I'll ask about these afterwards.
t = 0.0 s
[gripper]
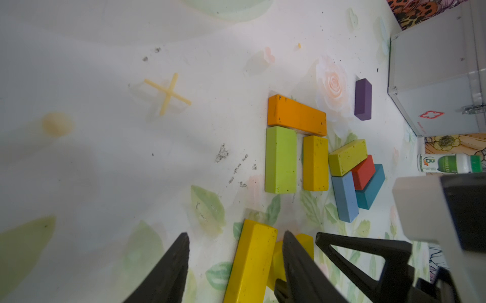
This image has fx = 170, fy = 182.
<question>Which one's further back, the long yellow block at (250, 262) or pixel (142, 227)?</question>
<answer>It would be the long yellow block at (250, 262).</answer>
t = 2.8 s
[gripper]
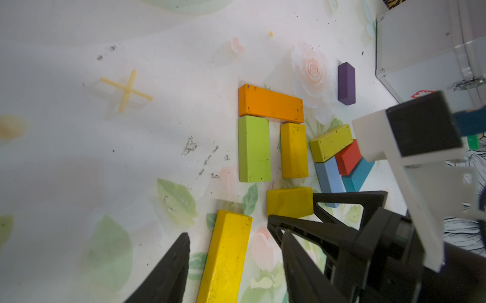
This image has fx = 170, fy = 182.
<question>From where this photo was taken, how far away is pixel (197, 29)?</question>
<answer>Estimated at 159 mm.</answer>
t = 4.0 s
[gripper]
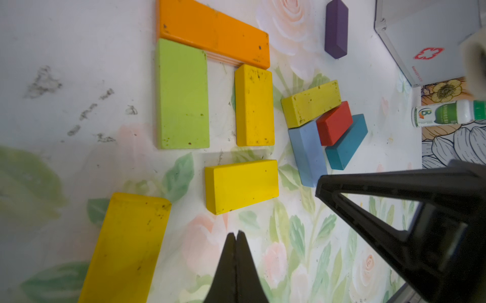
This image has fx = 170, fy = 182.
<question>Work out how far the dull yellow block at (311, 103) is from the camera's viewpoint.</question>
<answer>Looks like 175 mm.</answer>
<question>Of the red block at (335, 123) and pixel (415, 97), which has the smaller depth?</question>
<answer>That would be the red block at (335, 123).</answer>
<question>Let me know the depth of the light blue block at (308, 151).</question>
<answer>The camera is 168 mm from the light blue block at (308, 151).</answer>
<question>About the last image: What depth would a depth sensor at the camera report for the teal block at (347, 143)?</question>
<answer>Estimated at 212 mm.</answer>
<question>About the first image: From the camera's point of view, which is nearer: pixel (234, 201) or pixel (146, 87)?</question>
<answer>The nearer one is pixel (146, 87).</answer>
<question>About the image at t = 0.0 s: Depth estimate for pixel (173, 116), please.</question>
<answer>The camera is 124 mm from pixel (173, 116).</answer>
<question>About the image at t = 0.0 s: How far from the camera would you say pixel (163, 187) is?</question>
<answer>117 mm, roughly.</answer>
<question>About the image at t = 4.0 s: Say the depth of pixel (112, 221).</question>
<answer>Around 83 mm.</answer>
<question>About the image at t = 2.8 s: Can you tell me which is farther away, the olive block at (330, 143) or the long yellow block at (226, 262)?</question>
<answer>The olive block is further.</answer>
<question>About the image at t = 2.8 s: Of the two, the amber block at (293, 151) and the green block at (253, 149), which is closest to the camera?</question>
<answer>The green block is the nearer one.</answer>
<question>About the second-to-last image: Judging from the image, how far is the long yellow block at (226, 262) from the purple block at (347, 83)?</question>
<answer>It comes to 297 mm.</answer>
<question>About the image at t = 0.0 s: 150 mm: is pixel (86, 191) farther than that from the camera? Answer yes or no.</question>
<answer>No</answer>
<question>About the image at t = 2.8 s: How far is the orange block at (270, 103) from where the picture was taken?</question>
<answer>Looks like 181 mm.</answer>
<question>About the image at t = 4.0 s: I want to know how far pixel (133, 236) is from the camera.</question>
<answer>88 mm.</answer>
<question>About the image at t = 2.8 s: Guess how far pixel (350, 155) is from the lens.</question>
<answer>Roughly 258 mm from the viewpoint.</answer>
